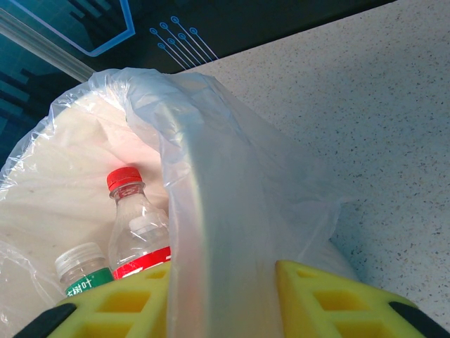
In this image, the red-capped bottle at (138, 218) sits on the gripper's left.
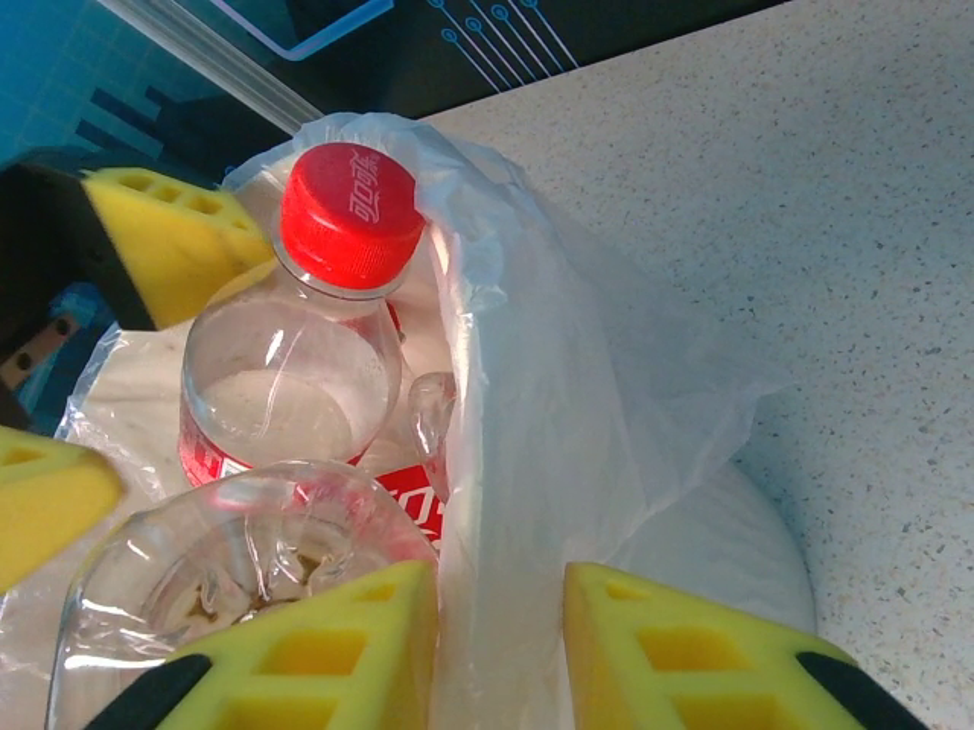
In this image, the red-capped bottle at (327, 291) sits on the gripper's left.
